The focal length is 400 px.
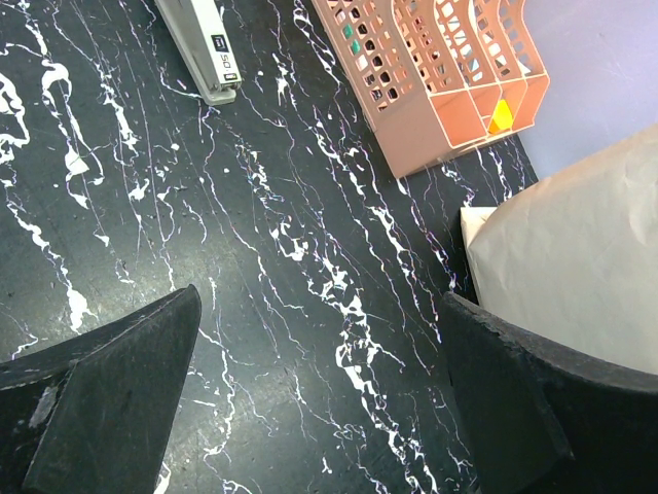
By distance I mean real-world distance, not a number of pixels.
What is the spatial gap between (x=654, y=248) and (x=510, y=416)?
1.091 feet

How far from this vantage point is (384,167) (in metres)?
0.492

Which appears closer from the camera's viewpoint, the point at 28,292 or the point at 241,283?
the point at 28,292

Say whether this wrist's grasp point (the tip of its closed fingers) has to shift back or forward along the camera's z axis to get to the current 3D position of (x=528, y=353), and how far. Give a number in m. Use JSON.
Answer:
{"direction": "back", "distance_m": 0.062}

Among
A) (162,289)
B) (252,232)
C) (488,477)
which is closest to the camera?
(488,477)

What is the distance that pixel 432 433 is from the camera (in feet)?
1.414

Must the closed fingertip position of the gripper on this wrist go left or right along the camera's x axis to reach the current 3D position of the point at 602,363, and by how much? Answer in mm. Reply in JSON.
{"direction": "right", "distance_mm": 62}

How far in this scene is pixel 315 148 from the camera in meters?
0.438

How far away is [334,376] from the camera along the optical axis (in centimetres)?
38.2

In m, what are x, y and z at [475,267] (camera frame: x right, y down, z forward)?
(0.184, 0.021, 0.480)

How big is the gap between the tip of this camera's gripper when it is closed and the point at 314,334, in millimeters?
239

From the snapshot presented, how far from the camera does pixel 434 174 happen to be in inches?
21.38

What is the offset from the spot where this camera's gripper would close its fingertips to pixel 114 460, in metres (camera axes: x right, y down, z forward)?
(-0.045, 0.029, -0.059)

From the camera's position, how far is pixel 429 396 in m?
0.441

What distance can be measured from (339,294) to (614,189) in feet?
0.863

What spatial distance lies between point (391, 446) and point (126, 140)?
0.372 meters

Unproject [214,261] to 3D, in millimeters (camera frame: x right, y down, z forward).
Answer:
(-92, 10, 344)

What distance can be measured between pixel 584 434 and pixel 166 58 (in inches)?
16.11

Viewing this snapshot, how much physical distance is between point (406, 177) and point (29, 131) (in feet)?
1.276

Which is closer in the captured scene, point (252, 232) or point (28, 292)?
point (28, 292)

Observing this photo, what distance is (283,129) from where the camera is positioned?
0.421m

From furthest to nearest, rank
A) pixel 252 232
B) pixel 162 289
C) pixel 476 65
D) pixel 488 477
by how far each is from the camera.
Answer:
pixel 476 65 > pixel 252 232 > pixel 162 289 > pixel 488 477

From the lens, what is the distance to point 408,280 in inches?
18.40

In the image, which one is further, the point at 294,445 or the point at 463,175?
the point at 463,175

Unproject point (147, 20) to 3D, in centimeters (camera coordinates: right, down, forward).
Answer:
(-16.0, -21.1, 36.6)

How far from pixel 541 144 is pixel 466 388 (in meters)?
0.740

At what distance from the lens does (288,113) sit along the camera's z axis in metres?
0.430
